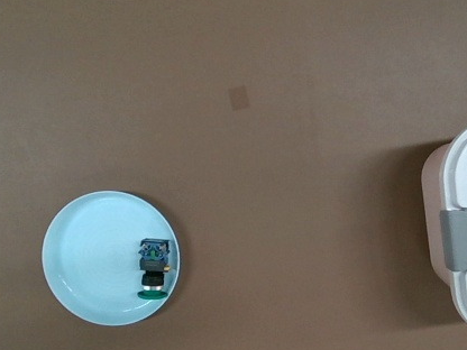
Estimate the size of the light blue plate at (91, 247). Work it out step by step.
True span ≈ 18.5 cm
Edges: (43, 258), (179, 258)
Span in the image = 179 - 43 = 136 px
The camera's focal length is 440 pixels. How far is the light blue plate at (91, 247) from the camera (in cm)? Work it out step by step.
Distance = focal length * true span / span in the image = 440 * 18.5 / 136 = 59.9 cm
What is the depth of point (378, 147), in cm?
58.8
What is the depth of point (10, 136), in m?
0.582
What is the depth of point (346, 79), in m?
0.578
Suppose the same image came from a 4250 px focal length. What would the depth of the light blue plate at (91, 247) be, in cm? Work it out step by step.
Distance = focal length * true span / span in the image = 4250 * 18.5 / 136 = 578.1 cm
